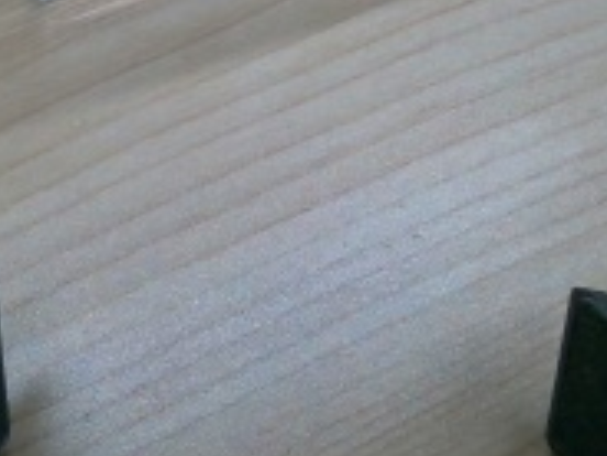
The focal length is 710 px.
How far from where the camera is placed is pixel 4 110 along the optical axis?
0.13 meters

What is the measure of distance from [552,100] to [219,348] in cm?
8.0

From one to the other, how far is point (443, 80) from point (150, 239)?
0.07m

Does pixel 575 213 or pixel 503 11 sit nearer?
pixel 575 213

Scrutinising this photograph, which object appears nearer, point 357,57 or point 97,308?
point 97,308

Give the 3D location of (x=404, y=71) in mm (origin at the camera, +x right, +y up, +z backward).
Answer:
(19, 30, -142)

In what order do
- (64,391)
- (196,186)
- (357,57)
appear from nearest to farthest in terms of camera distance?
(64,391), (196,186), (357,57)

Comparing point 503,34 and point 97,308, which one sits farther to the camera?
point 503,34

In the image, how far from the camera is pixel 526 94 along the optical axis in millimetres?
142

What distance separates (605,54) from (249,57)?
2.74 inches

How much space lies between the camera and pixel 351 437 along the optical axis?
0.10 metres

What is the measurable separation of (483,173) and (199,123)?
51 mm

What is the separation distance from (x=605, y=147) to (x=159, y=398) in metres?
0.09

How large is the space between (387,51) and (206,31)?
3.6cm

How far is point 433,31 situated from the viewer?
149 mm

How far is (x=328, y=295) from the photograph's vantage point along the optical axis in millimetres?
114

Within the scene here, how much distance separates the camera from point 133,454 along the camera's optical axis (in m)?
0.10

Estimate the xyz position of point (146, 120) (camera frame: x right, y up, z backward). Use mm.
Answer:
(-29, 19, -129)

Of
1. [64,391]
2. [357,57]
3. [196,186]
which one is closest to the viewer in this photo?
[64,391]

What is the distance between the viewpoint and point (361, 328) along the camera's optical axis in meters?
0.11

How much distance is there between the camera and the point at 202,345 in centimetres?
10.7

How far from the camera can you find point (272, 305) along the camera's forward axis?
0.367 ft

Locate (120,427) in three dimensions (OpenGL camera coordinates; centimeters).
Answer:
(-2.6, -2.9, -9.8)
